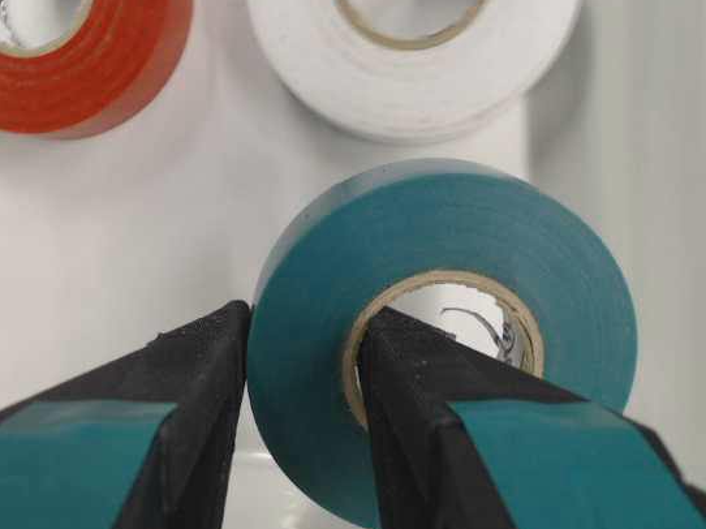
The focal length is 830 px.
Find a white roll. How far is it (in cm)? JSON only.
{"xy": [426, 89], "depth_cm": 18.7}
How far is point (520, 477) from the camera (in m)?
0.087
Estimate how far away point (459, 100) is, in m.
0.187
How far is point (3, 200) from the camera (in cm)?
22.7
